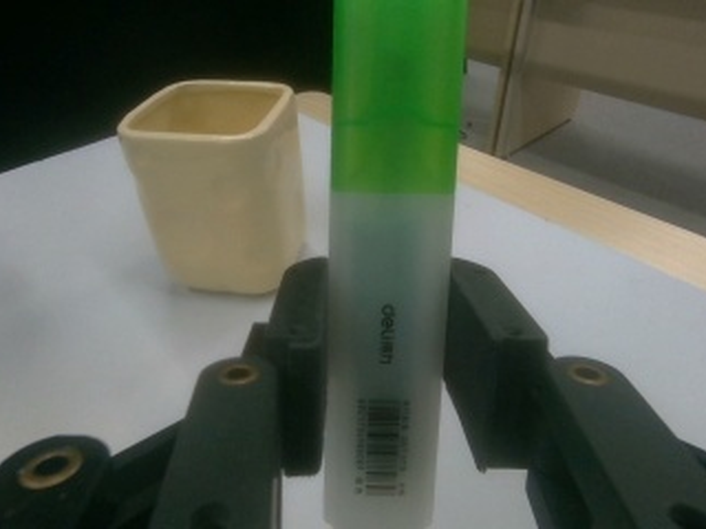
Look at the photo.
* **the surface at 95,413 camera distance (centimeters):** 25.1
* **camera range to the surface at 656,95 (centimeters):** 135.3
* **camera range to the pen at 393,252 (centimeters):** 8.6
